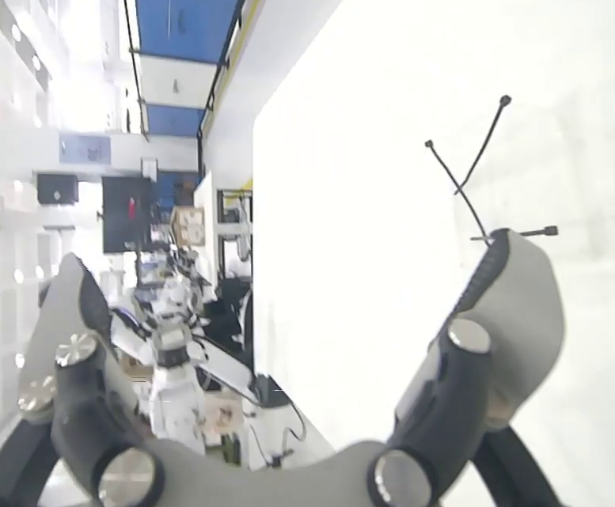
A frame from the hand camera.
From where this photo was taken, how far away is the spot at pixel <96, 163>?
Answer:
about 373.4 cm
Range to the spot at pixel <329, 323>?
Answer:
about 51.8 cm
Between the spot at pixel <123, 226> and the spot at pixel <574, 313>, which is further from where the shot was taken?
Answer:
the spot at pixel <123, 226>
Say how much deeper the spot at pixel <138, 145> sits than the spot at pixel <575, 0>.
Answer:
about 388.5 cm
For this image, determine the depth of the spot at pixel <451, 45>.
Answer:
about 27.4 cm
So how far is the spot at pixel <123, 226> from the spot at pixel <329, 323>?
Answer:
about 341.2 cm
